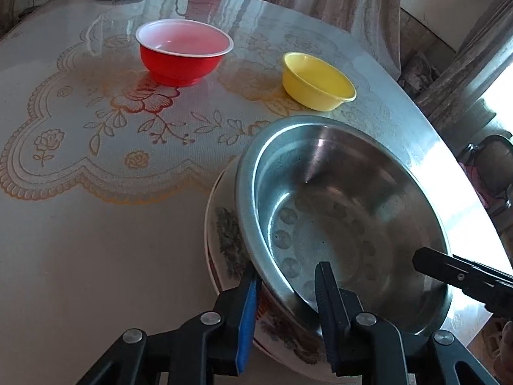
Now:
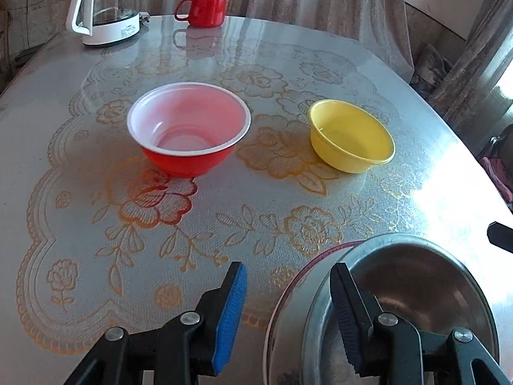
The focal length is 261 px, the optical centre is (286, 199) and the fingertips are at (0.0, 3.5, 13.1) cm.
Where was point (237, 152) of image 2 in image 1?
[218, 78]
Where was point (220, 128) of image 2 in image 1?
[207, 49]
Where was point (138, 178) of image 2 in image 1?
[132, 83]
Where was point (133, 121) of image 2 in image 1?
[139, 35]
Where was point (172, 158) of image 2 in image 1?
[164, 56]
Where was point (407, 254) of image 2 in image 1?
[353, 146]
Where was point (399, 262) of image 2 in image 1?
[343, 149]
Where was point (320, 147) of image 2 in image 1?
[289, 82]
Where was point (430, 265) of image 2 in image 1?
[374, 161]
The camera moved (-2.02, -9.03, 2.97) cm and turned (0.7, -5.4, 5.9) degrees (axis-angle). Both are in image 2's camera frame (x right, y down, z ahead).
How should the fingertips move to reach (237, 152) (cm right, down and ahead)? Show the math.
In image 1: (218, 78)
Lens distortion: too large to triangulate
Depth ≈ 27.5 cm
Right of the camera ≈ -5.2 cm
Down from the camera ≈ -5.1 cm
Offset = (right, down, depth) − fingertips = (-5.2, -5.1, 27.5) − (0.0, 3.5, 13.1) = (-5.2, -8.6, 14.4) cm
Is that point where the fingertips would close? no
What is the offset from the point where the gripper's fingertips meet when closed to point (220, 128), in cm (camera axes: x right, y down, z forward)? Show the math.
In image 1: (207, 49)
Lens distortion: too large to triangulate
Depth ≈ 26.3 cm
Right of the camera ≈ -7.0 cm
Down from the camera ≈ -7.6 cm
Offset = (right, down, depth) − fingertips = (-7.0, -7.6, 26.3) − (0.0, 3.5, 13.1) = (-7.0, -11.1, 13.2) cm
Is that point where the fingertips would close? no
